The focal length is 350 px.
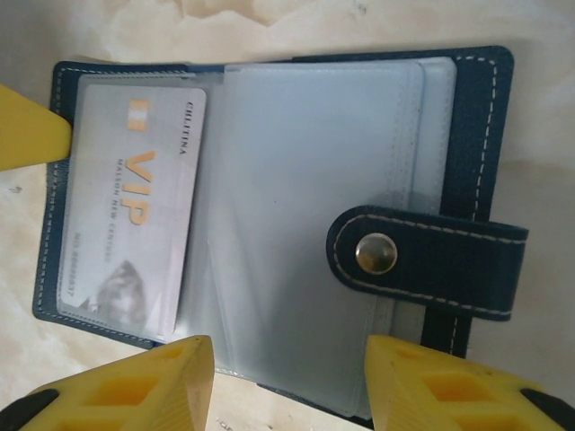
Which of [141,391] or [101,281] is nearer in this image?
[141,391]

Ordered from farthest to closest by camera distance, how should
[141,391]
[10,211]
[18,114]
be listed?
[10,211] → [18,114] → [141,391]

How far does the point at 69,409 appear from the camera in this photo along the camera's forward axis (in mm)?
58

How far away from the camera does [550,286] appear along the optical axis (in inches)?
3.72

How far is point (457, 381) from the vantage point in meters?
0.070

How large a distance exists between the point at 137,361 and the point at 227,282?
0.151 ft

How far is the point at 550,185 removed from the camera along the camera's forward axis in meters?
0.094

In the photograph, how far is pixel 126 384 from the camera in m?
0.071

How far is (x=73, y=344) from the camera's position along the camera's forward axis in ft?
0.499

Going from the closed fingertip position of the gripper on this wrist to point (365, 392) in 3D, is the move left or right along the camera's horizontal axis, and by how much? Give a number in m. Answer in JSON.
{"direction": "right", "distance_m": 0.022}

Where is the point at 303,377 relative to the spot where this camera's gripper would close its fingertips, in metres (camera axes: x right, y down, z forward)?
(0.004, 0.015, 0.018)

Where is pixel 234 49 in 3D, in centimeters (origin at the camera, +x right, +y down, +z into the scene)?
(-1.8, -5.9, 12.2)

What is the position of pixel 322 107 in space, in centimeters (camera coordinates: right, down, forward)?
(1.0, -3.3, 10.5)

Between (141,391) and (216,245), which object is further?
(216,245)

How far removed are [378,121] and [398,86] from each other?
0.035ft

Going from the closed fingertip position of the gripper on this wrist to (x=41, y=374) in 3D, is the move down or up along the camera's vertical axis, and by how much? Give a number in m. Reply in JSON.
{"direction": "down", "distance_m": 0.036}

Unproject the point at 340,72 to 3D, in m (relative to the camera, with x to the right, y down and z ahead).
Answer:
(0.016, -0.043, 0.103)

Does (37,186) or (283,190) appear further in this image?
(37,186)

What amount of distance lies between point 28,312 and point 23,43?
12.0 centimetres

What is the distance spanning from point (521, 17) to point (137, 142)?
126 millimetres

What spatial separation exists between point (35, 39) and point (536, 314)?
214mm

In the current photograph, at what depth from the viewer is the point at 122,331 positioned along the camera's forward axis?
0.136 meters

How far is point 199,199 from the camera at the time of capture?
0.399 ft

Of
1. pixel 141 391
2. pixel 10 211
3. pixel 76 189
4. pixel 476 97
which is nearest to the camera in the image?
pixel 141 391

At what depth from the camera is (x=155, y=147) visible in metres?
0.126

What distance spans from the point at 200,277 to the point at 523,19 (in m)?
0.122

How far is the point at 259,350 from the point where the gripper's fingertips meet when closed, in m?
0.026
